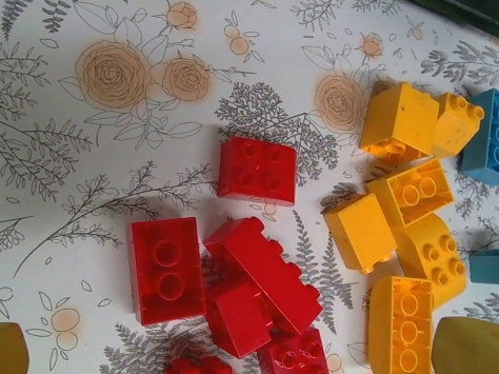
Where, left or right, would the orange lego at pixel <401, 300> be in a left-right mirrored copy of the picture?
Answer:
left
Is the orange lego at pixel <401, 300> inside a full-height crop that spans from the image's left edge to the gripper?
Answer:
no
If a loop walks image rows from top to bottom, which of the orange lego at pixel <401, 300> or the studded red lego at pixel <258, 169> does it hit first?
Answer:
the studded red lego
